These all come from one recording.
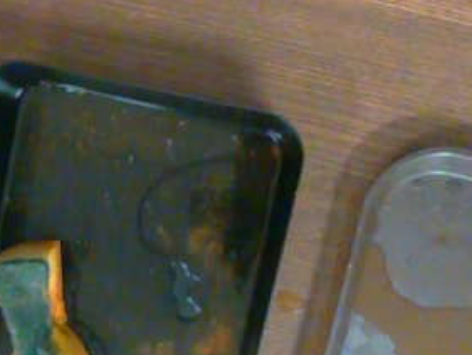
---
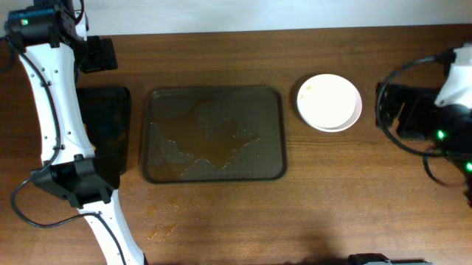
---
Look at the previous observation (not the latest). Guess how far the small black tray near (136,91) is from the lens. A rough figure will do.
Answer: 0.32 meters
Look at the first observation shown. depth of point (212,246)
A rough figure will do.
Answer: 0.34 meters
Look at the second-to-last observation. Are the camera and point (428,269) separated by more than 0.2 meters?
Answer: Yes
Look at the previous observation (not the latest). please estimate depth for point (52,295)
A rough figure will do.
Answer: 0.32 meters
